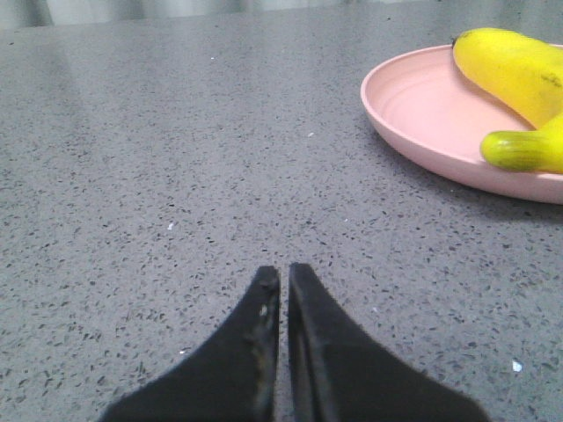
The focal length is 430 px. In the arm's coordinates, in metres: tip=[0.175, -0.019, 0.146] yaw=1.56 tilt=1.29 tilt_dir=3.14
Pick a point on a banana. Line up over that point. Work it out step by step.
Banana: pixel (515, 66)
Spot straight below the gripper: (279, 398)
Error right in the image ≈ 0.144 m
Error up in the image ≈ 0.188 m
Image right, in the arm's axes = (cos(yaw), sin(yaw)) = (cos(1.56), sin(1.56)) = (0.011, 1.000)
Image up, in the arm's axes = (-sin(yaw), cos(yaw)) = (-1.000, 0.011)
Move = error right · image right + error up · image up = 0.144 · (0.011, 1.000) + 0.188 · (-1.000, 0.011) = (-0.186, 0.146) m
Target = tip + move = (0.175, -0.019) + (-0.186, 0.146) = (-0.011, 0.127) m
Length of the move = √((-0.186)² + 0.146²) = 0.236 m
Lined up before the move (within 0.02 m)? 0.236 ≥ 0.02, so no
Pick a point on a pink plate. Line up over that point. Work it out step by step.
Pink plate: pixel (425, 109)
Spot straight below the gripper: (279, 398)
Error right in the image ≈ 0.103 m
Error up in the image ≈ 0.207 m
Image right, in the arm's axes = (cos(yaw), sin(yaw)) = (cos(1.56), sin(1.56)) = (0.011, 1.000)
Image up, in the arm's axes = (-sin(yaw), cos(yaw)) = (-1.000, 0.011)
Move = error right · image right + error up · image up = 0.103 · (0.011, 1.000) + 0.207 · (-1.000, 0.011) = (-0.206, 0.105) m
Target = tip + move = (0.175, -0.019) + (-0.206, 0.105) = (-0.031, 0.086) m
Length of the move = √((-0.206)² + 0.105²) = 0.231 m
Lined up before the move (within 0.02 m)? 0.231 ≥ 0.02, so no
